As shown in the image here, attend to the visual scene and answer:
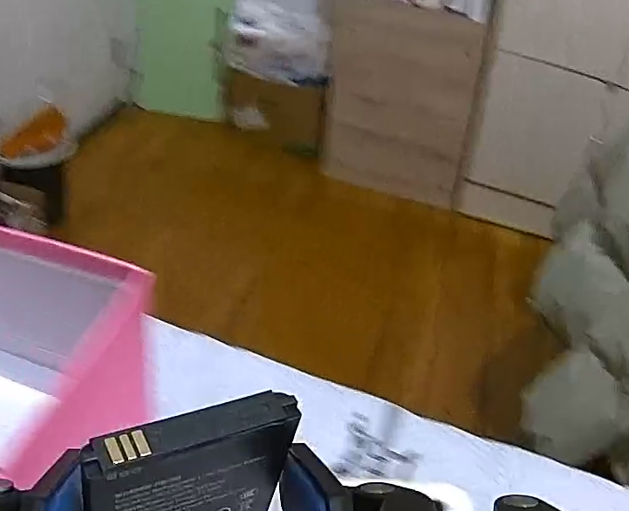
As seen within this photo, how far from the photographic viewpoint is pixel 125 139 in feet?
7.31

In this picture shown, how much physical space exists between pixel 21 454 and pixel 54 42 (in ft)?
6.58

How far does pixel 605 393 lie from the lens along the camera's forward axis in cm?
73.1

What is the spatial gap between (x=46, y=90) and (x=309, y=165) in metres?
0.90

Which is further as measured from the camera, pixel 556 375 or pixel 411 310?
pixel 411 310

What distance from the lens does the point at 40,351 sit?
0.32 m

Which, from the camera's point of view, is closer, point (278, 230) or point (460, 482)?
point (460, 482)

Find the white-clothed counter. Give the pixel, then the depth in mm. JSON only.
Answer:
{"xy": [496, 470], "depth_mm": 344}

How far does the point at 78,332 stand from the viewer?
0.30 m

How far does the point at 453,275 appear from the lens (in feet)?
5.83

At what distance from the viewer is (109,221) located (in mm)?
1775

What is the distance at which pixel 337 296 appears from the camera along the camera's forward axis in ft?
5.38

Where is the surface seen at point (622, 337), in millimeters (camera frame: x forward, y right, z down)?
(720, 375, 88)

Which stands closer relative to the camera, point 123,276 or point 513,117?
point 123,276

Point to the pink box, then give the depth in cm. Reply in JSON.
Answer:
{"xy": [97, 399], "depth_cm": 24.5}

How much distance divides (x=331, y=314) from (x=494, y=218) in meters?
0.74

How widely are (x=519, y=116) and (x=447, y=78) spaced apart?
9.23 inches

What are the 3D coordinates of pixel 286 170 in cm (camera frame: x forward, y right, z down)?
(213.6, -8.7, -27.9)

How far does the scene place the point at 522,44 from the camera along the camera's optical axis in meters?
1.71
